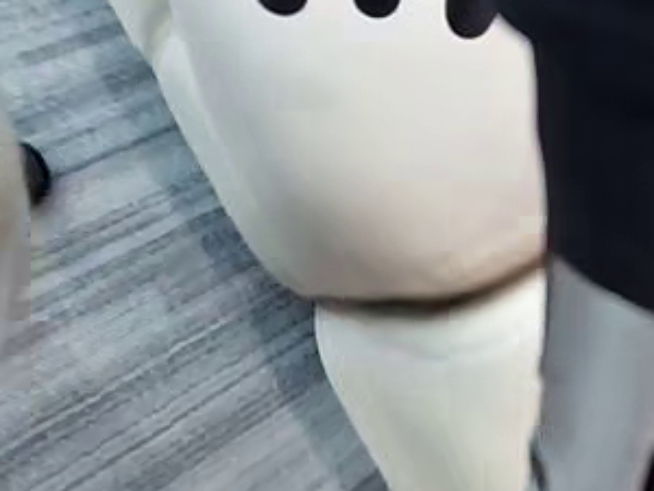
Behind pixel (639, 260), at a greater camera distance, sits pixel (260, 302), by 22.0 inches.
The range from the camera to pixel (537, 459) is 3.3 inches.
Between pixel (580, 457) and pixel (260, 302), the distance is 21.5 inches.
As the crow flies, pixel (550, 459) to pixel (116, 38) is 23.2 inches.
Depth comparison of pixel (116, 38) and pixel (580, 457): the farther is pixel (116, 38).
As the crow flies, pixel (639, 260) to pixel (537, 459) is 1.6 inches.
